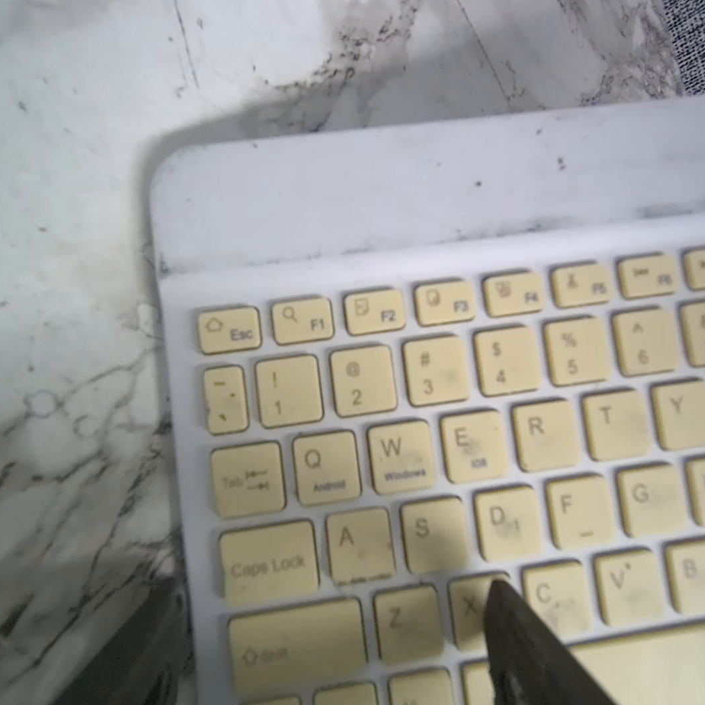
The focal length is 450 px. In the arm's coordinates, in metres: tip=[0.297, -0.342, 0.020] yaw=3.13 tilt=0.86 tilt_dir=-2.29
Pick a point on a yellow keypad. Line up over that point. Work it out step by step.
Yellow keypad: pixel (442, 299)
Where the gripper would land: (321, 597)
Error right in the image ≈ 0.016 m
Error up in the image ≈ 0.058 m
Image right, in the arm's axes = (cos(yaw), sin(yaw)) = (cos(3.13), sin(3.13)) = (-1.000, 0.012)
Image up, in the arm's axes = (-sin(yaw), cos(yaw)) = (-0.012, -1.000)
Move = error right × image right + error up × image up = 0.016 × (-1.000, 0.012) + 0.058 × (-0.012, -1.000) = (-0.017, -0.058) m
New position = tip + move = (0.297, -0.342) + (-0.017, -0.058) = (0.280, -0.400) m
Distance to move = √((-0.017)² + (-0.058)²) = 0.060 m
Already lined up (within 0.02 m)? 0.060 ≥ 0.02, so no
